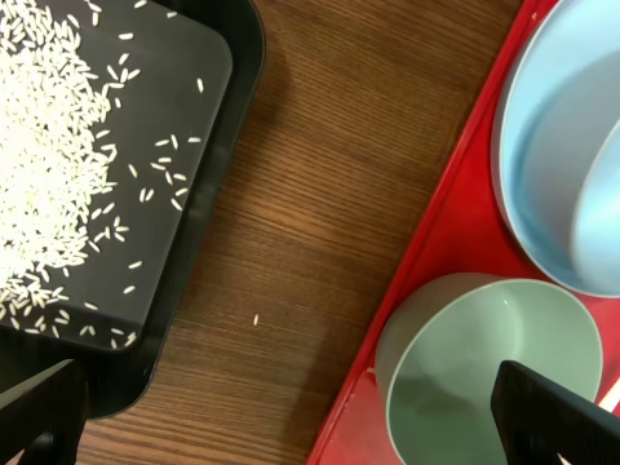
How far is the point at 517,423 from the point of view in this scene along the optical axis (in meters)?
0.087

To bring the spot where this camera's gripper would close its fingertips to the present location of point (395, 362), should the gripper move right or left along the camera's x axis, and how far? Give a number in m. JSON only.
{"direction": "right", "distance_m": 0.045}

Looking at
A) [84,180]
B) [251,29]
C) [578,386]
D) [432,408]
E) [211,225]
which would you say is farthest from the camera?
[432,408]

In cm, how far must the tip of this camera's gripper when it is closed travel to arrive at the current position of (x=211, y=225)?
12.7

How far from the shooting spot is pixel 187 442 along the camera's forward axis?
233mm

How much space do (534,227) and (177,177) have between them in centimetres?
19.3

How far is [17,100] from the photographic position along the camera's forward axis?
0.564 ft

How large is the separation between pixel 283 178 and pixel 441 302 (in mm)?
97

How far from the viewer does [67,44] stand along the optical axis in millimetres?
172

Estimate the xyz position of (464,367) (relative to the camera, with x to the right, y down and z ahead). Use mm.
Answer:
(94, 82, 258)

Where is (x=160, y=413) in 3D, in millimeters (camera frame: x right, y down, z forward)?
(-82, 99, 225)

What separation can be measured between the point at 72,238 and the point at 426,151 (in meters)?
0.181

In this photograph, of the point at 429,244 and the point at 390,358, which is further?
the point at 429,244

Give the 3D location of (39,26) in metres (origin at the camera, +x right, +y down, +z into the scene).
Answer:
(-0.112, -0.085, 0.168)

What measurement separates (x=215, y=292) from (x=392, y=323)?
9.7cm

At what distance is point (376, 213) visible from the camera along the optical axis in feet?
0.741

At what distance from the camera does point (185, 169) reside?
0.195 m

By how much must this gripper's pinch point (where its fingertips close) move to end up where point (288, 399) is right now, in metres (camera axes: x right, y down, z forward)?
(-0.008, 0.062, 0.146)

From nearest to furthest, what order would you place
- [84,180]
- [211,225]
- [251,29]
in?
1. [251,29]
2. [84,180]
3. [211,225]

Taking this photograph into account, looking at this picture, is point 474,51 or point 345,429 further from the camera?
point 345,429

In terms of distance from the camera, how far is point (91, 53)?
0.175m

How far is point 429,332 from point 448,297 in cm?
5.2

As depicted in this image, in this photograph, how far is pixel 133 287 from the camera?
0.202m

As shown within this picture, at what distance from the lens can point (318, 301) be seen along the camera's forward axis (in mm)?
230

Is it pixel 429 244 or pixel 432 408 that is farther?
pixel 432 408

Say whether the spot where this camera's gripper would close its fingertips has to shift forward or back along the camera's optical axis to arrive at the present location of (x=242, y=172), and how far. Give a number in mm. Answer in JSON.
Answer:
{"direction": "forward", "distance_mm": 110}
